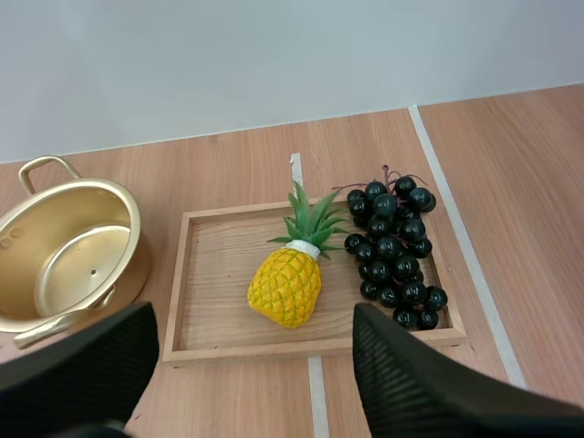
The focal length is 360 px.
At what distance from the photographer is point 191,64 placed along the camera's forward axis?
0.406 metres

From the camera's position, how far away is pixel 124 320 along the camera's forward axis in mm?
95

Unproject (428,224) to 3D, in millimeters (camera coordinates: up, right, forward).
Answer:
(-1, 134, 353)

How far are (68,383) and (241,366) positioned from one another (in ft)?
0.882

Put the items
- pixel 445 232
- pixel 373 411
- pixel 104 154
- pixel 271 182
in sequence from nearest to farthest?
pixel 373 411 < pixel 445 232 < pixel 271 182 < pixel 104 154

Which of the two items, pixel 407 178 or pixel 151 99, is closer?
pixel 407 178

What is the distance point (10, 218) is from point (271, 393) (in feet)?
1.033

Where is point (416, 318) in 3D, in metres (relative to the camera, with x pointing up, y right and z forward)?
(-0.081, 0.103, 0.296)

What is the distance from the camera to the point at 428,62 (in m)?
0.426

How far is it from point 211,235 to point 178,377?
14.7cm

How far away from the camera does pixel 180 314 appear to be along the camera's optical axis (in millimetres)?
342

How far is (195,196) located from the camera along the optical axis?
44.0 centimetres

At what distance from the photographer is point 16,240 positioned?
0.366 m

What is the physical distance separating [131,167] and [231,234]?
0.198m

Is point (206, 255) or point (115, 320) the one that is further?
point (206, 255)

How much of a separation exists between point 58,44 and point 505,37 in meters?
0.498

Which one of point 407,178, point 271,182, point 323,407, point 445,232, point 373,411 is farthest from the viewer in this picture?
point 271,182

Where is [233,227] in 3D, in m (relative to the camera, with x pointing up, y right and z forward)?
(-0.006, -0.068, 0.397)

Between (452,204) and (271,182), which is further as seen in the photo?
(271,182)

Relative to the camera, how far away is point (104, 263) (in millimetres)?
396

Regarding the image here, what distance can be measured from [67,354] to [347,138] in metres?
0.428

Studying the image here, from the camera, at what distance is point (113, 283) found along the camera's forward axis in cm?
30.7

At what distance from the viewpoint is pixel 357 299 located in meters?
0.336
